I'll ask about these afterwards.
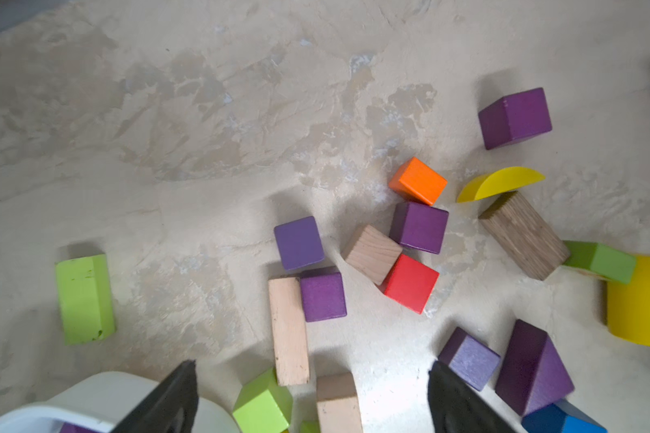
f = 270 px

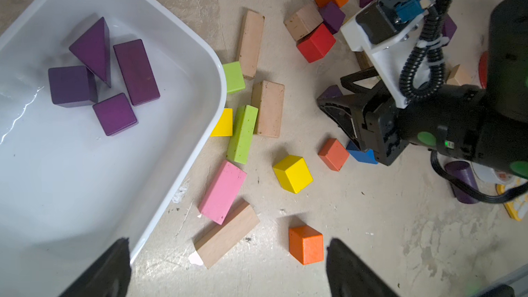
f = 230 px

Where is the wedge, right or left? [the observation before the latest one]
right

